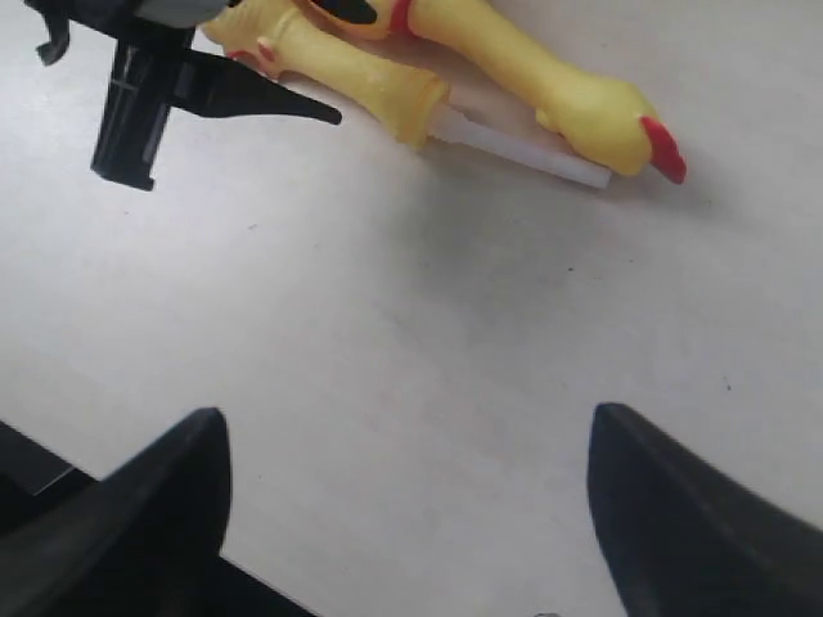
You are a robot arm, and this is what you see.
how much to move the arm left or right and up or down so it lines up with the large yellow rubber chicken at [607, 121]
Use mm. Answer in a sentence.
You point straight at the large yellow rubber chicken at [607, 121] after moving 92 mm right and 40 mm up.
Determine if the end effector, advanced 100 mm along its pointing direction, would still be short of the large yellow rubber chicken at [607, 121]. True or false?
true
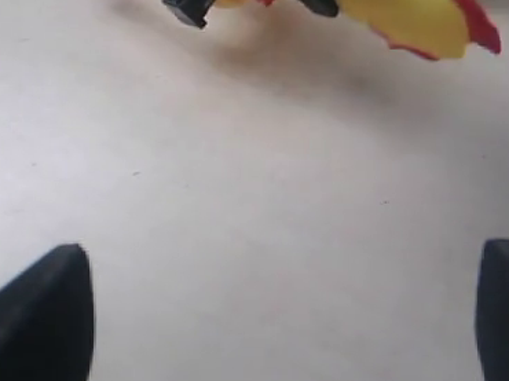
Determine if the end effector, advanced 500 mm along its pointing direction, would still be short of the large yellow rubber chicken at [427, 19]. True or false?
false
